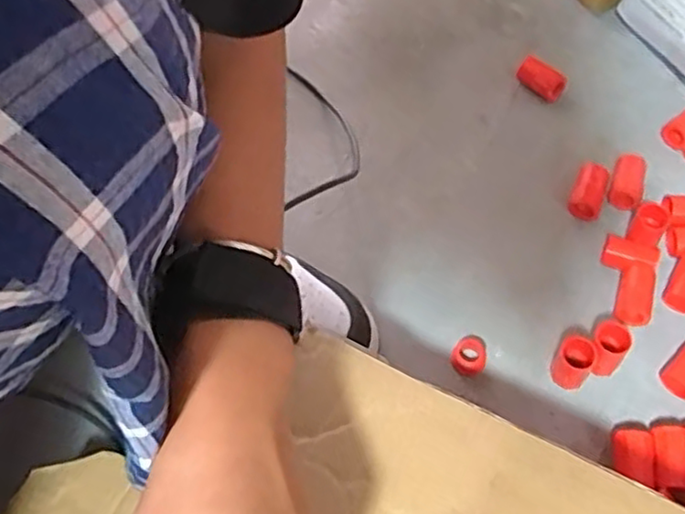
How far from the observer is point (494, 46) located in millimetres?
623

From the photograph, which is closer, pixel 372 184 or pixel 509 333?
pixel 509 333

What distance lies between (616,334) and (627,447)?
73mm

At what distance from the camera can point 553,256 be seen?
505 mm

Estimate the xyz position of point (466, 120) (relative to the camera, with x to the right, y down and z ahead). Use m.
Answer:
(0.107, -0.118, 0.577)

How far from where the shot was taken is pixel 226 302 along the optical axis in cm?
26.2

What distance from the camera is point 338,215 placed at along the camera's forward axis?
547 mm

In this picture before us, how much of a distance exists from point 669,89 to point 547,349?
277 millimetres

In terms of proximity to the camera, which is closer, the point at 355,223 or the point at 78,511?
the point at 78,511

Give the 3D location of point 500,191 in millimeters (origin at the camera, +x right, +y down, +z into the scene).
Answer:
(128, -53, 543)

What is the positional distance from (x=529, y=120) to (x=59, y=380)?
0.421m

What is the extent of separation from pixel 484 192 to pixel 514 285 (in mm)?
89

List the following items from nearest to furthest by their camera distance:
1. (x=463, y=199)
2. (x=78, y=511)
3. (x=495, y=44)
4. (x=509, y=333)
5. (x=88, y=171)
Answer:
(x=88, y=171) → (x=78, y=511) → (x=509, y=333) → (x=463, y=199) → (x=495, y=44)

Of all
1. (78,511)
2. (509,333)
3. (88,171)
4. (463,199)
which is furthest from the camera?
(463,199)

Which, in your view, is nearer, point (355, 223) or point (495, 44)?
point (355, 223)

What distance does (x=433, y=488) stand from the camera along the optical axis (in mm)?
341

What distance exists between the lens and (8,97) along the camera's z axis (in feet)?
0.351

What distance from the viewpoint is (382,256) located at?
52.4 cm

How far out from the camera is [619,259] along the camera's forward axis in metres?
0.484

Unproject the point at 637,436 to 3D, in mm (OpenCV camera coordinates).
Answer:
(187, 114, 418)

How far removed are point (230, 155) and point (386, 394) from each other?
0.162 m

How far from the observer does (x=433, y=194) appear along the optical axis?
0.548 metres

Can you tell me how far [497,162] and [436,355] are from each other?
0.588ft
